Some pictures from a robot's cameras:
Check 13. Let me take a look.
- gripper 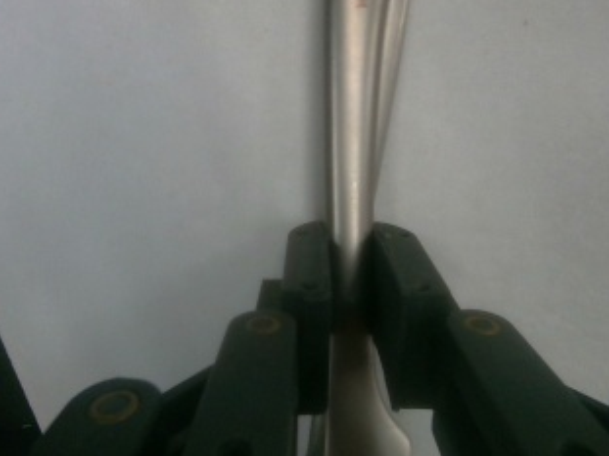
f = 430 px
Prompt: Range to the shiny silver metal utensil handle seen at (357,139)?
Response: about 9 centimetres

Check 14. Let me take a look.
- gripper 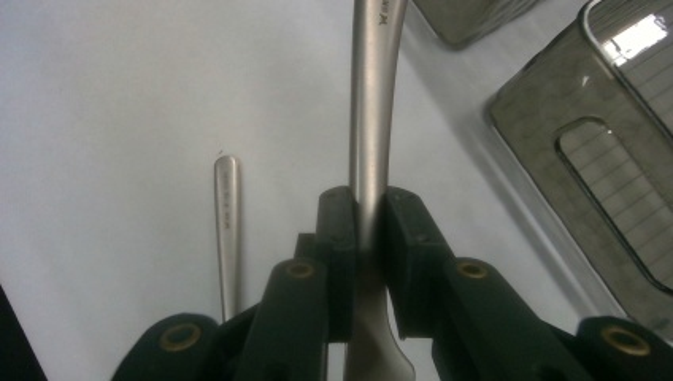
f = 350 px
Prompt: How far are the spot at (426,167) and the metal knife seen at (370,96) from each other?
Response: about 11 centimetres

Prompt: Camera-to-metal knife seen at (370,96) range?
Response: about 9 centimetres

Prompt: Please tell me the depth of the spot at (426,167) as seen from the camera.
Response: about 19 centimetres

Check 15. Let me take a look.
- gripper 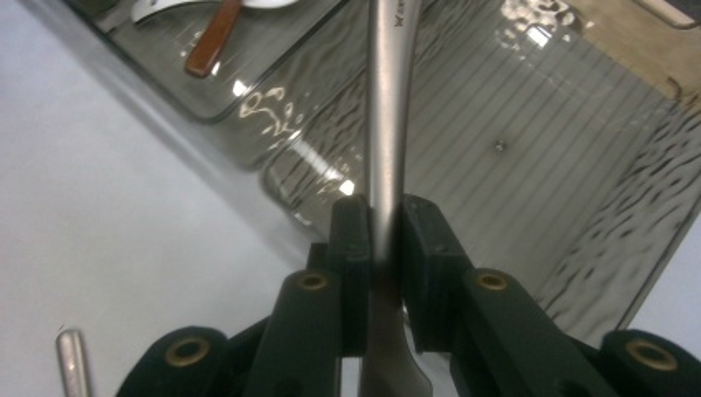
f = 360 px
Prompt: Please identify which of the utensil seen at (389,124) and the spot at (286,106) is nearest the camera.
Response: the utensil seen at (389,124)

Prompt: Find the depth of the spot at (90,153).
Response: about 23 centimetres

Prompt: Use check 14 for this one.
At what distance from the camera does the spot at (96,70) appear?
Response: about 19 centimetres

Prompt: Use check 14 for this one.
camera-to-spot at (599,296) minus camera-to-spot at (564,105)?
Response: about 4 centimetres

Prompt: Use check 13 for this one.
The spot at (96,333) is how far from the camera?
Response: about 11 centimetres

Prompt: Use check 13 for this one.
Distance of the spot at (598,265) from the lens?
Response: about 11 centimetres

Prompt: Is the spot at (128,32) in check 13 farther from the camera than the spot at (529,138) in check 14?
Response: no

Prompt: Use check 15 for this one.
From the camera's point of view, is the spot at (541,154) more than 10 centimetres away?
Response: yes

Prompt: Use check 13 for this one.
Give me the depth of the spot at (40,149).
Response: about 11 centimetres

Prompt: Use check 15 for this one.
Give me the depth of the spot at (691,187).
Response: about 17 centimetres

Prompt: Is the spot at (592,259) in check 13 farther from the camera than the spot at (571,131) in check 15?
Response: no

